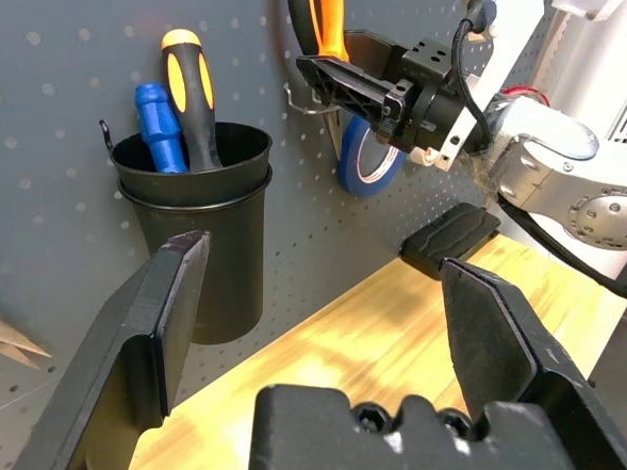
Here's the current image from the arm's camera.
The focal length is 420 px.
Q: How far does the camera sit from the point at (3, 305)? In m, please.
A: around 0.246 metres
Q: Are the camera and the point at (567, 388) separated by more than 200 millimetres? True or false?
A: false
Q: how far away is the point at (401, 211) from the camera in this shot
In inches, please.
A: around 22.2 inches
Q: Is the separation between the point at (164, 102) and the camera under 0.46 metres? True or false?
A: true
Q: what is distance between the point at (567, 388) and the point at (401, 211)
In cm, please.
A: around 49.5 centimetres
